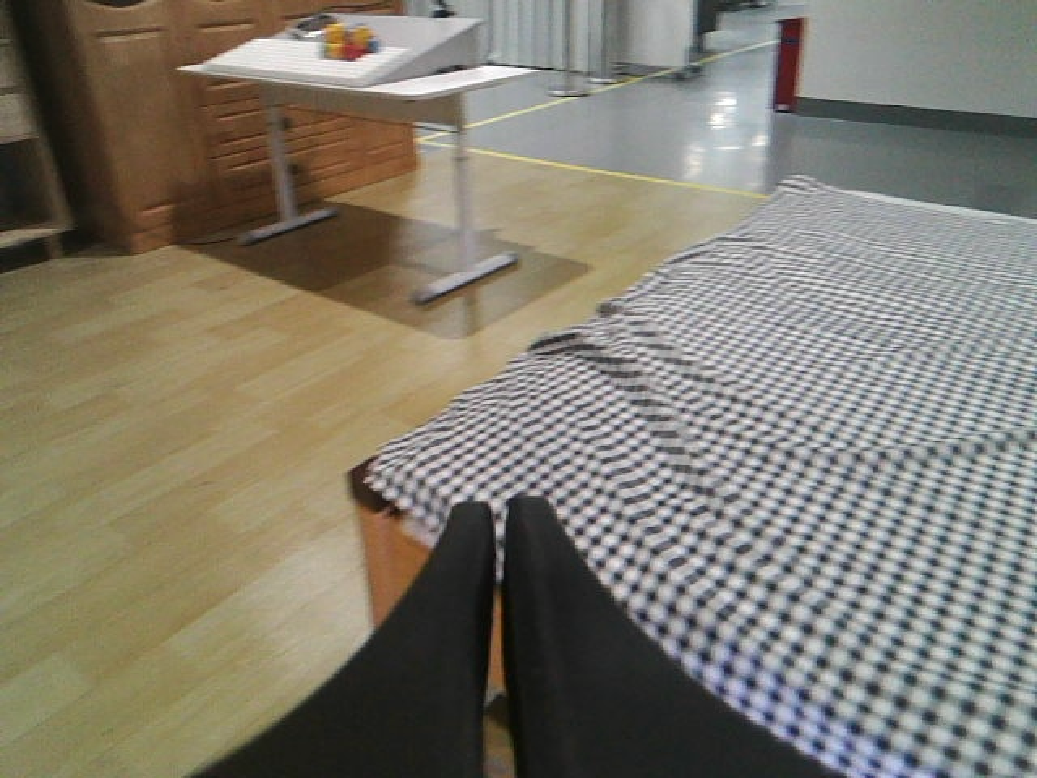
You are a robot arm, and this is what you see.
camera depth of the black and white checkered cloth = 36.5 inches
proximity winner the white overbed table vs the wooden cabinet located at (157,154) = the white overbed table
